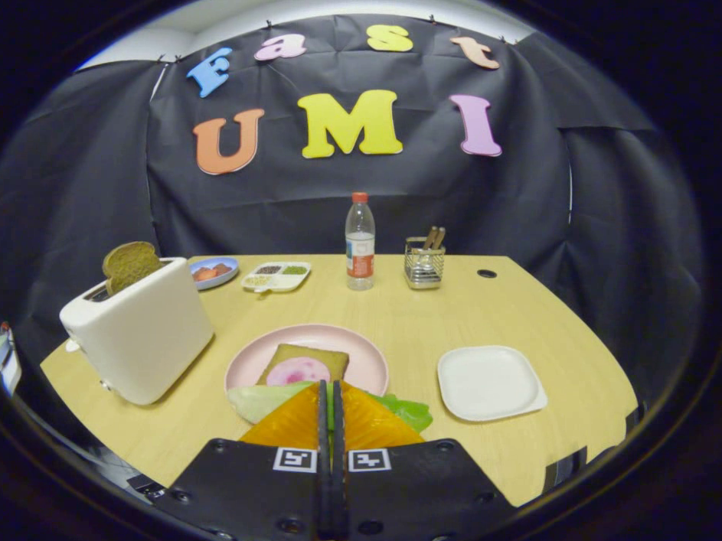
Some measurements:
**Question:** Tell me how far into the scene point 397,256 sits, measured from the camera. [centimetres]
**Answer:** 72.4 centimetres.

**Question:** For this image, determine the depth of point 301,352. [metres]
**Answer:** 0.308 metres.

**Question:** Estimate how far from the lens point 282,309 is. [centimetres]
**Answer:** 45.5 centimetres.

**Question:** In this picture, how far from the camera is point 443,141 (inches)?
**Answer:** 28.6 inches.

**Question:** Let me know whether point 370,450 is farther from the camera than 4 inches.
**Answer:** No.

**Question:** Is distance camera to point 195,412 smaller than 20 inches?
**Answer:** Yes.

